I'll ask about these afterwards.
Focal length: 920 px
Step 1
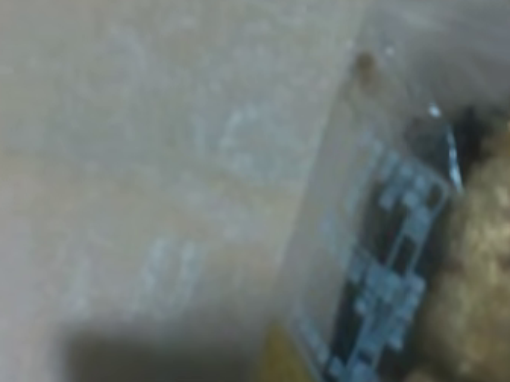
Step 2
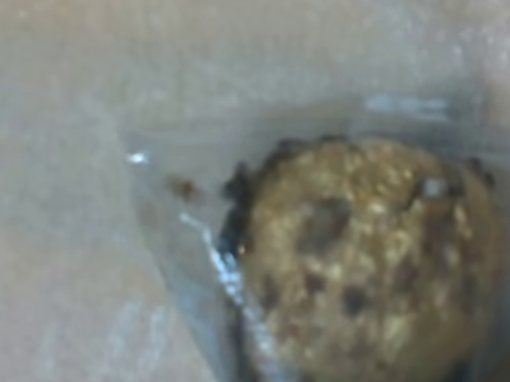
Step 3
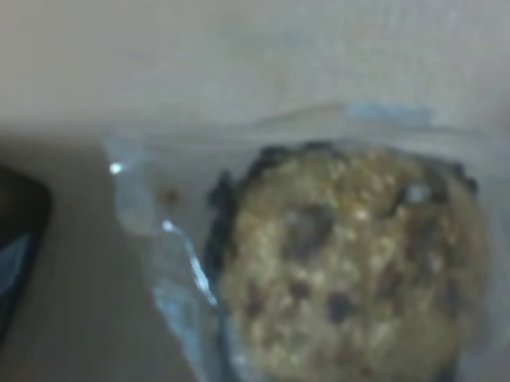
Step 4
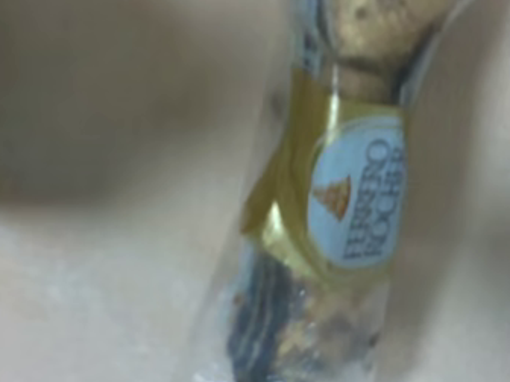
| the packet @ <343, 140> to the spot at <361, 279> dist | 0.035 m |
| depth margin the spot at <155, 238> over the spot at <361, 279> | 0.038 m |
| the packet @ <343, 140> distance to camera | 0.191 m |
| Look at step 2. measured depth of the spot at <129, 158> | 0.125 m |
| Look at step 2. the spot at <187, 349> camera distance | 0.136 m |
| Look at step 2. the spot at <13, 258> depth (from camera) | 0.134 m |
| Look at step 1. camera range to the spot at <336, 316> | 0.106 m |
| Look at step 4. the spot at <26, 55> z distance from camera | 0.233 m |
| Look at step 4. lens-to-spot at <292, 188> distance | 0.202 m |
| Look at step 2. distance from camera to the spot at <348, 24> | 0.116 m |
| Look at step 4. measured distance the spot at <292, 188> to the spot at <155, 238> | 0.056 m |
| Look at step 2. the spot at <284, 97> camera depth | 0.120 m |
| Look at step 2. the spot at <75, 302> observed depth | 0.135 m |
